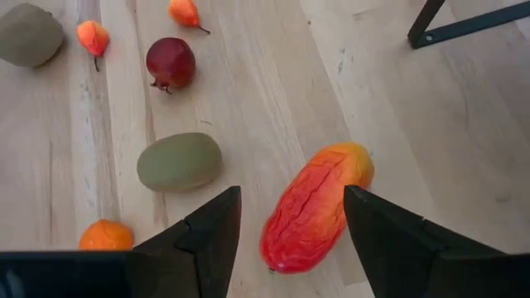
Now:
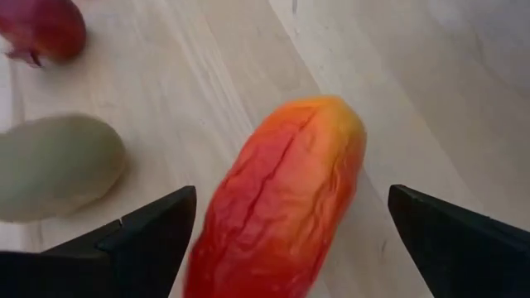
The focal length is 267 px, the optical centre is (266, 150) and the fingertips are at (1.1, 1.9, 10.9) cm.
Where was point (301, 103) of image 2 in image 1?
[337, 148]
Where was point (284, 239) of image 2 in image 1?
[319, 224]
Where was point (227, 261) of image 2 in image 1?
[288, 230]
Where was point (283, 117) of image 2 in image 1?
[326, 158]
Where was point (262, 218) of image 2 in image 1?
[309, 212]
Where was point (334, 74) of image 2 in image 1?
[360, 122]
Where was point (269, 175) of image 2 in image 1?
[314, 190]
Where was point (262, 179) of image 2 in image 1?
[310, 191]
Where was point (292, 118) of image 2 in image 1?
[331, 159]
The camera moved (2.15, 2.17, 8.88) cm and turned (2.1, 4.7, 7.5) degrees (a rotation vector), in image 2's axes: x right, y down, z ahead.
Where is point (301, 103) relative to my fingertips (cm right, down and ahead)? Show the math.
In image 1: (337, 148)
Lens distortion: small
Without the rotation = (337, 148) rotated by (-2.1, -4.7, -7.5) degrees = (314, 150)
Shift in y = 150 - 103 = 47 px
Pixels from centre = 150 - 150 = 0 px
Depth = (focal length · move down - pixels from centre · move ahead) / shift = (267 · 2.17 - 0 · 8.88) / 47 = (579.39 - 0) / 47 = 579.39 / 47 = 12.3 cm
Right of the camera = (x - centre x) · depth / focal length = (301 - 266) · 12.3 / 267 = 1.6 cm
Down from the camera = (y - centre y) · depth / focal length = (103 - 150) · 12.3 / 267 = -2.2 cm
Offset = (right, down, depth) - fingertips = (1.6, -2.2, 12.3) - (1.1, 1.9, 10.9) = (0.5, -4.1, 1.4) cm
Between the fingers? no
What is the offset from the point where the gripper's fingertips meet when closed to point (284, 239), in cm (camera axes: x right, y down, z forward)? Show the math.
In image 1: (319, 224)
Lens distortion: small
Without the rotation = (319, 224) rotated by (-2.1, -4.7, -7.5) degrees = (307, 227)
Shift in x = 307 - 284 = 23 px
Pixels from centre = 307 - 266 = 41 px
Depth = (focal length · move right - pixels from centre · move ahead) / shift = (267 · 2.15 - 41 · 8.88) / 23 = (574.05 - 364.08) / 23 = 209.97 / 23 = 9.1 cm
Right of the camera = (x - centre x) · depth / focal length = (284 - 266) · 9.1 / 267 = 0.6 cm
Down from the camera = (y - centre y) · depth / focal length = (239 - 150) · 9.1 / 267 = 3.0 cm
Offset = (right, down, depth) - fingertips = (0.6, 3.0, 9.1) - (1.1, 1.9, 10.9) = (-0.5, 1.1, -1.8) cm
Between the fingers? yes
